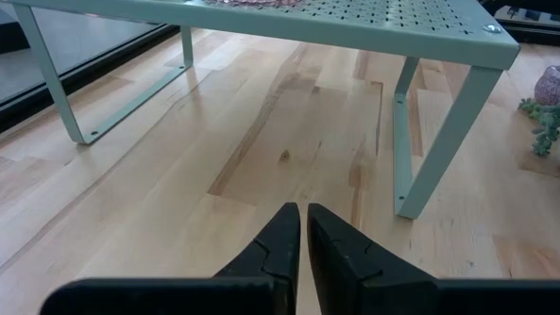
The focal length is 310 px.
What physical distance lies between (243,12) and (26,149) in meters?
0.246

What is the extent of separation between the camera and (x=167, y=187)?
0.801ft

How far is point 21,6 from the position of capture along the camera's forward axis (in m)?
0.206

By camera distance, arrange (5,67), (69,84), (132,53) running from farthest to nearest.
(5,67) → (132,53) → (69,84)

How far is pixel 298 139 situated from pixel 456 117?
15.0cm

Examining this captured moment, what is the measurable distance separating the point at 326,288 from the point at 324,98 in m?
0.306

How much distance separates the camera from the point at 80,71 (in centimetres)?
37.1

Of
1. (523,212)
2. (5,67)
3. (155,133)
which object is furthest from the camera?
(5,67)

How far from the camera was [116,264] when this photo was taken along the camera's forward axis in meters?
0.191

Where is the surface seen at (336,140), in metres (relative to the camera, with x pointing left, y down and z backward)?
(-0.055, -0.017, -0.302)

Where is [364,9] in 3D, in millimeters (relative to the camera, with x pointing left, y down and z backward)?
(-50, -88, -183)

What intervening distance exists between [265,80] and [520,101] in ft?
1.057

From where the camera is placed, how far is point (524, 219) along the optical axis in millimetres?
234

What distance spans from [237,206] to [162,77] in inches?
9.16

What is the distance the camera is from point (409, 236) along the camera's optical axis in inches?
8.58

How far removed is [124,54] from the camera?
1.439 ft

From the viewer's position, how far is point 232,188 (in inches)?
9.70

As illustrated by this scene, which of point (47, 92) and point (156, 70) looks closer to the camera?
point (47, 92)

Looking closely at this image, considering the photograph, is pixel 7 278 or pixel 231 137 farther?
pixel 231 137

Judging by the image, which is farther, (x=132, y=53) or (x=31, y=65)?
(x=31, y=65)

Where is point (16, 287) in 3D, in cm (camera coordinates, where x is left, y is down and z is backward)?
(15.8, 7.8, -17.7)

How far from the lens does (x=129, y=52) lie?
0.447m

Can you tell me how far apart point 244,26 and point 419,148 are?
212 mm
